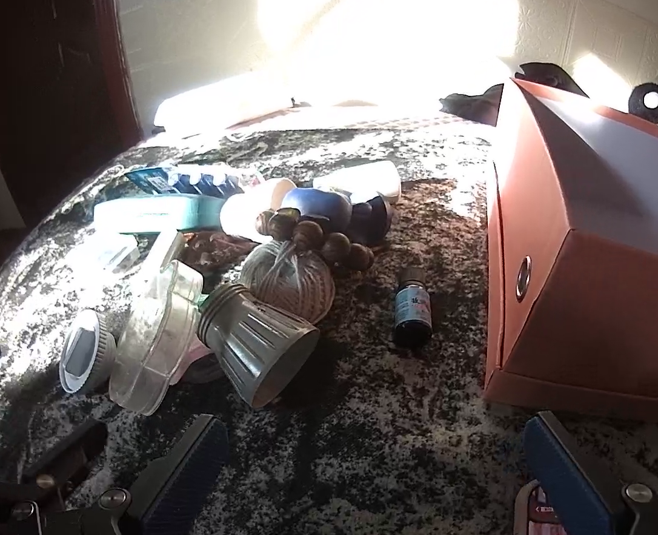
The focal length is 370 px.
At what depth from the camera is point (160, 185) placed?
14.51 inches

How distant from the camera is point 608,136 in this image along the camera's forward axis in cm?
31.2

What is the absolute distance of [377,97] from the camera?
71.1 cm

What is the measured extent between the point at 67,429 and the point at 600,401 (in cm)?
36.0

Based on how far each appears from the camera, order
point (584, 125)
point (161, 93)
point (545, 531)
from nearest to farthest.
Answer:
point (545, 531) < point (584, 125) < point (161, 93)

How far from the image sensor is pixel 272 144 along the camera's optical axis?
512mm

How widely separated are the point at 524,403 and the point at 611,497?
0.502ft

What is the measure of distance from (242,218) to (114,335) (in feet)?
0.48

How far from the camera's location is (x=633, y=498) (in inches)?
1.88

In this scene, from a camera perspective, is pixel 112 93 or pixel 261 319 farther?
pixel 112 93

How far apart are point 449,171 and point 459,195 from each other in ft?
0.17

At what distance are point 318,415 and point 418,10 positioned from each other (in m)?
0.71

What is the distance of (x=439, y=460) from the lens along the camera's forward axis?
174mm

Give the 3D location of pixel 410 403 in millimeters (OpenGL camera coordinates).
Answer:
(48, -81, -206)

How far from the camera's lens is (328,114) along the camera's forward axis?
625 mm

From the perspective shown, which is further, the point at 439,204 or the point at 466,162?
the point at 466,162

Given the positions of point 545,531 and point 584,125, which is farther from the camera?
point 584,125

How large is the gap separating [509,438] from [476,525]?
5.5cm

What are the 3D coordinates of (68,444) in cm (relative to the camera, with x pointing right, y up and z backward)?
(-11.7, -7.0, -11.9)

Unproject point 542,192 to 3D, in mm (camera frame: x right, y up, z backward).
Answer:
(109, 42, -169)

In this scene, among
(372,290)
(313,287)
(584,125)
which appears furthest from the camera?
(584,125)

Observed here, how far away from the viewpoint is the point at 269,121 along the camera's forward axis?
0.60 meters

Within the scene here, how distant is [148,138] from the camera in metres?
0.67
